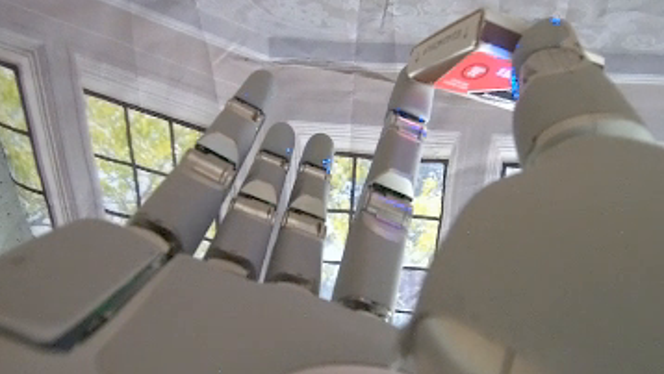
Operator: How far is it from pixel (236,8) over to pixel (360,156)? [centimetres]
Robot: Going straight from pixel (236,8) to pixel (360,156) covers 20.3 cm.
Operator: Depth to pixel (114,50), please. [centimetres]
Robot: The depth of pixel (114,50) is 46.4 cm.
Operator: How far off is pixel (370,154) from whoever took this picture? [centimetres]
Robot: The distance between the lens and pixel (370,154) is 48.4 cm.
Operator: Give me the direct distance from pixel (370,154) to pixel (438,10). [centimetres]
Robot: Straight-line distance, pixel (370,154) to pixel (438,10): 16.0 cm.
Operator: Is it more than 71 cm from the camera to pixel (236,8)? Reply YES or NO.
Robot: NO
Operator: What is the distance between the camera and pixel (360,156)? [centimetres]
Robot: From the viewpoint of this photo, pixel (360,156) is 48.5 cm away.
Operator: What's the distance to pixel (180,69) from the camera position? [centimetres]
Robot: The distance from the camera to pixel (180,69) is 46.3 cm.
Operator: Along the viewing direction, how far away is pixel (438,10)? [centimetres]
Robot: In this image, the depth of pixel (438,10) is roughly 44.2 cm.
